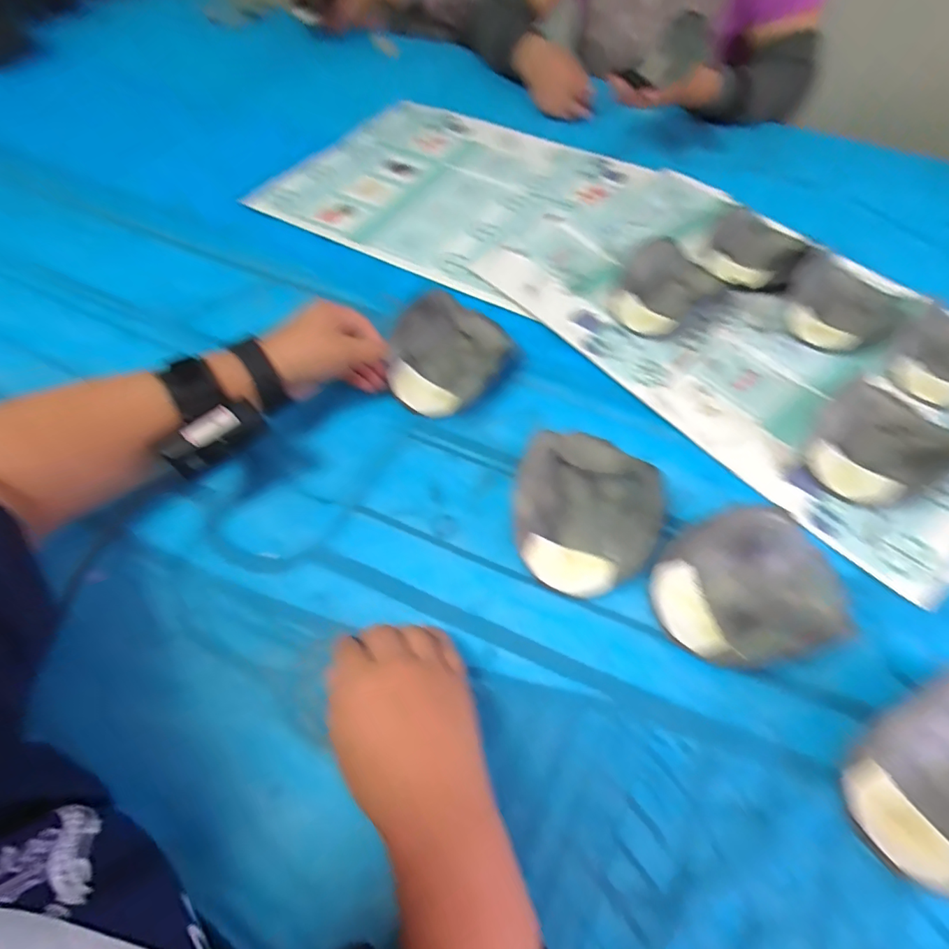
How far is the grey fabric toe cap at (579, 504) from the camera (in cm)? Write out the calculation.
Edges: (587, 433), (587, 598)
Actual size ≈ 13.3 cm
Size in the image = 598 - 433 = 165 px
Focal length ≈ 500 px
Depth = focal length * actual size / size in the image = 500 * 13.3 / 165 = 40.3 cm
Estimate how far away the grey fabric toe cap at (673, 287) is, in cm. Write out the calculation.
Edges: (684, 253), (620, 325)
Actual size ≈ 10.7 cm
Size in the image = sqrt((684 - 620)^2 + (325 - 253)^2) = 96 px
Depth = focal length * actual size / size in the image = 500 * 10.7 / 96 = 55.7 cm
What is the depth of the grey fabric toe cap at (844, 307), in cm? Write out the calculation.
Edges: (793, 275), (895, 326)
Actual size ≈ 12.4 cm
Size in the image = sqrt((895 - 793)^2 + (326 - 275)^2) = 114 px
Depth = focal length * actual size / size in the image = 500 * 12.4 / 114 = 54.4 cm
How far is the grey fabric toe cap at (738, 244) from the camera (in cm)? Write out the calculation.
Edges: (687, 231), (788, 282)
Actual size ≈ 13.6 cm
Size in the image = sqrt((788 - 687)^2 + (282 - 231)^2) = 113 px
Depth = focal length * actual size / size in the image = 500 * 13.6 / 113 = 60.2 cm
